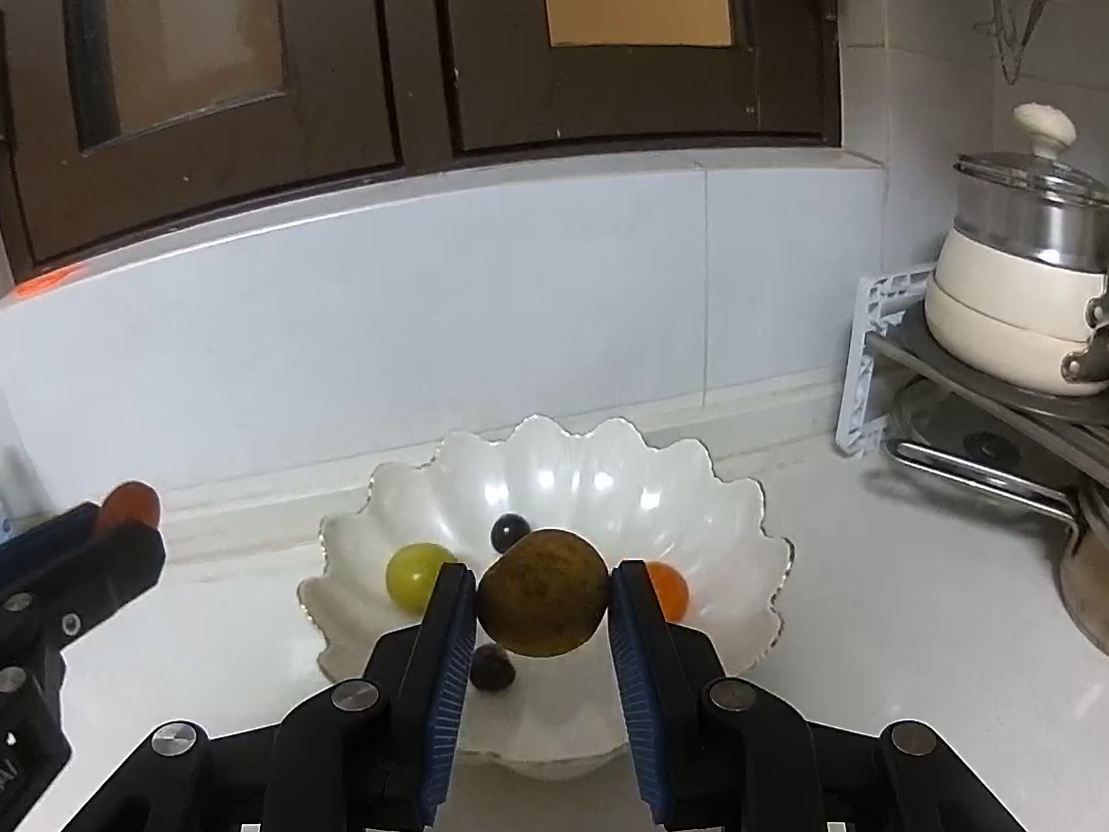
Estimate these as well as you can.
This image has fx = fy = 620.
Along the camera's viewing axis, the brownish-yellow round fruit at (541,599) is 114 mm out.
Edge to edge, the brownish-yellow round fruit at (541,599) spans 27 mm.
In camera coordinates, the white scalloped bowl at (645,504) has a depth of 428 mm.
